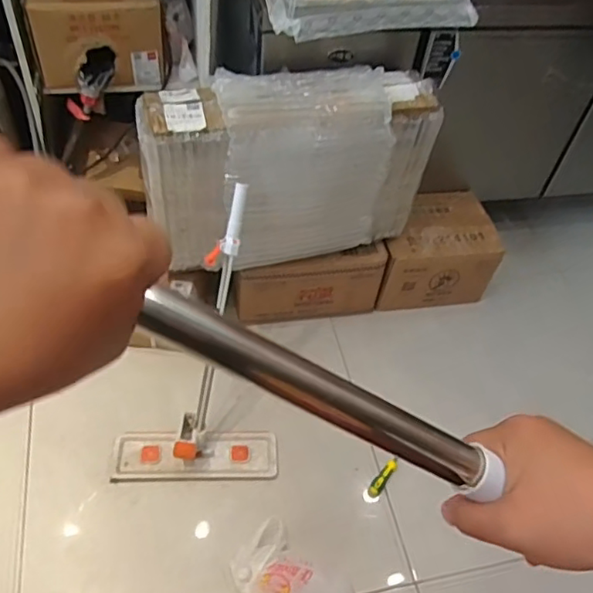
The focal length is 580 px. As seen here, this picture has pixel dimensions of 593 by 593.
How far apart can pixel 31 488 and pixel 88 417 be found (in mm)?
188

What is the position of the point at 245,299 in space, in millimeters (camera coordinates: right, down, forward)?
(-134, 7, 1523)

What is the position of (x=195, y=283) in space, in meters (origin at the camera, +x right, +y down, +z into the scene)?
(-0.248, -0.031, 1.439)

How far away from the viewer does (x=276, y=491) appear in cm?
128.8

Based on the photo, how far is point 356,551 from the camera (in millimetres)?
1230

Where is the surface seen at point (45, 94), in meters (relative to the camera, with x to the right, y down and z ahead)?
(-0.572, -0.461, 1.335)

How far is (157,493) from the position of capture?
50.42 inches

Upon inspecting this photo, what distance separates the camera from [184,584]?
1.19m

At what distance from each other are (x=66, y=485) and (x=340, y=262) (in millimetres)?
834

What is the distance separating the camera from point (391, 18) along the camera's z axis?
1.20 meters

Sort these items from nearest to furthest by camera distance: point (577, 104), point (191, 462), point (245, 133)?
point (245, 133)
point (191, 462)
point (577, 104)

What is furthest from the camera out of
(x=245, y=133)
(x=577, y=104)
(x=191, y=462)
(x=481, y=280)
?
(x=481, y=280)

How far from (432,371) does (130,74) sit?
1141 millimetres

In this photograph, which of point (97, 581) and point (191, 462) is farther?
point (191, 462)

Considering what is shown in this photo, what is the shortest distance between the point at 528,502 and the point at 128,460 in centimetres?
120.1

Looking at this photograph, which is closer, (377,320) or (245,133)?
(245,133)

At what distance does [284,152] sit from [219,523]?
31.01 inches

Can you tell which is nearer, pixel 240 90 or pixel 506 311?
pixel 240 90

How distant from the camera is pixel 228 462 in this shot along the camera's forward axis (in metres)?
1.35

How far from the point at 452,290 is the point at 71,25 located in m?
1.15

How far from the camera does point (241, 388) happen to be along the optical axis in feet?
4.60

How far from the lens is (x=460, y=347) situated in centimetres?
168.0

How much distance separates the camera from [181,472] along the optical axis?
1.32 m
